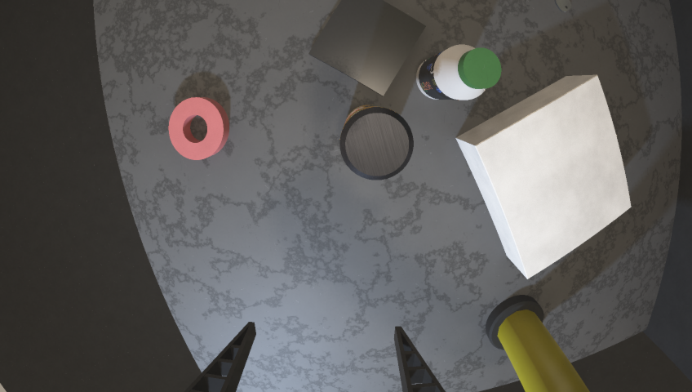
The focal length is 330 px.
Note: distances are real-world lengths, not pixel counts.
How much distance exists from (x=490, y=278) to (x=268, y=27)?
41.5 cm

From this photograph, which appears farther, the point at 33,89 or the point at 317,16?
the point at 33,89

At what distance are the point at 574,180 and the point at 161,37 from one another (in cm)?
50.3

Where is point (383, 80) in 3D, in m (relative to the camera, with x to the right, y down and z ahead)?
(0.039, -0.121, 0.335)

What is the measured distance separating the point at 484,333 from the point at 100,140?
4.949 feet

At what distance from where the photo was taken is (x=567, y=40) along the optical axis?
1.049 ft

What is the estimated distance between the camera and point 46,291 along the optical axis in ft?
4.614

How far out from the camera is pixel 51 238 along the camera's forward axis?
1.297 meters

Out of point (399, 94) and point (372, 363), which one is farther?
point (372, 363)

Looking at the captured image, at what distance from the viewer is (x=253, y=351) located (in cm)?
45.3

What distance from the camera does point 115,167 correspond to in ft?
3.879

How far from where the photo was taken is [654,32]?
301 millimetres

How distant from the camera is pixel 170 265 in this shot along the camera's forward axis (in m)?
0.415

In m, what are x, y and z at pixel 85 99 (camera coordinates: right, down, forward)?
(-1.131, -0.419, 1.099)

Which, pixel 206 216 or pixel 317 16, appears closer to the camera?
pixel 317 16

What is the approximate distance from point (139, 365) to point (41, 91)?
1.572 metres

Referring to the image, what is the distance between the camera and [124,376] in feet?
5.105
